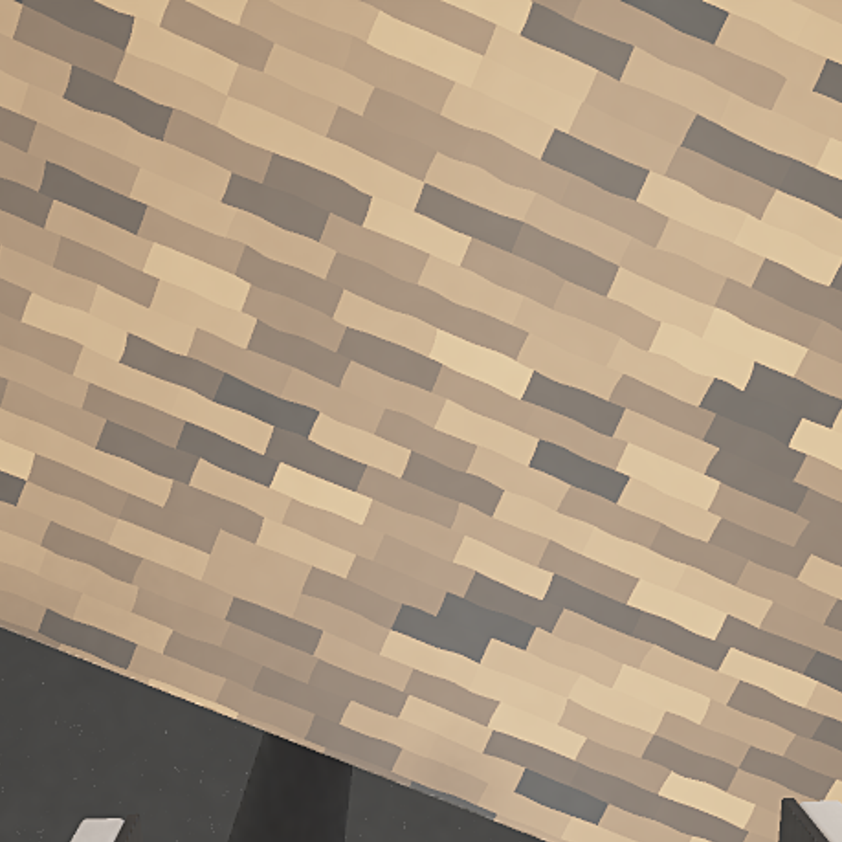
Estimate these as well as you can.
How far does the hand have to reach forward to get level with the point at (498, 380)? ~154 millimetres
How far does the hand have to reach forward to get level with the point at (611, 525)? ~151 millimetres
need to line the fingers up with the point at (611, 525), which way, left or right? Right
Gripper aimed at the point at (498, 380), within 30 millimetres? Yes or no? No
